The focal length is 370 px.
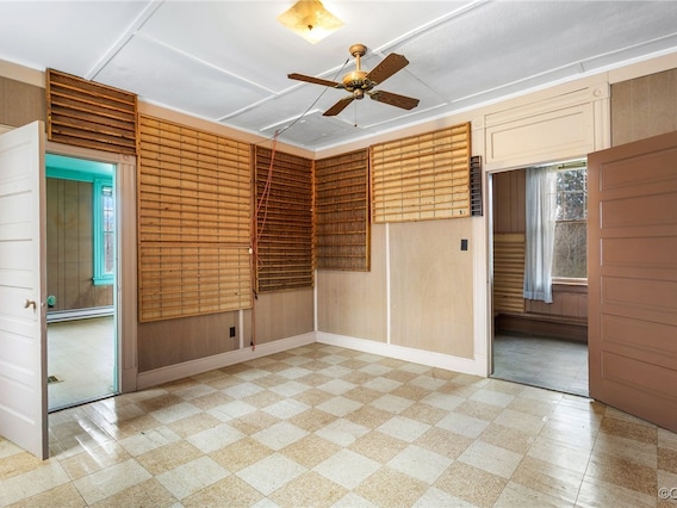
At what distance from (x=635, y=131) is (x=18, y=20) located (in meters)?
4.79

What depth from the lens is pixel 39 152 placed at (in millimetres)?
2504

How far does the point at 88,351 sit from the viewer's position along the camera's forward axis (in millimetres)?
5325

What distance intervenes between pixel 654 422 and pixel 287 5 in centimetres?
404

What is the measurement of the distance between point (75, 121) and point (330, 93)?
2.35m

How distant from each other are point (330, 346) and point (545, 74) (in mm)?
4189

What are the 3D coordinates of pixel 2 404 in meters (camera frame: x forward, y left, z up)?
(2.84, 2.50, -1.13)

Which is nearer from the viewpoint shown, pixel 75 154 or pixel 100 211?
pixel 75 154

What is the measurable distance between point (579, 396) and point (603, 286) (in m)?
1.08

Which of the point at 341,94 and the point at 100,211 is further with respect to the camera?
the point at 100,211

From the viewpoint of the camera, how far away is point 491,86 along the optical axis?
354 cm

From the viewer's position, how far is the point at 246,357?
475cm

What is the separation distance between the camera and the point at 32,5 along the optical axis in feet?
7.96

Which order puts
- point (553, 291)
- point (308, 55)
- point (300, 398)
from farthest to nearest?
point (553, 291)
point (300, 398)
point (308, 55)

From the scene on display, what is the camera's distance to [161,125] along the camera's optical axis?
13.0 feet

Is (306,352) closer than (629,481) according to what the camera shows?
No

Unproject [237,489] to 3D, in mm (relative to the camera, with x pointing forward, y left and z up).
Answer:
(2168, 586, -1376)

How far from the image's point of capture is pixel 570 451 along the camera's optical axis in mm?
2459

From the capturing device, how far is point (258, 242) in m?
4.87

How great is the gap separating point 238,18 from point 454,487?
10.7 feet

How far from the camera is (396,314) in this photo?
4.77 metres

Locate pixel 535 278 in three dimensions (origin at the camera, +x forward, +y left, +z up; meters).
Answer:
(5.66, -3.11, -0.38)

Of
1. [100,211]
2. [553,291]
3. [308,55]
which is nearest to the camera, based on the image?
[308,55]
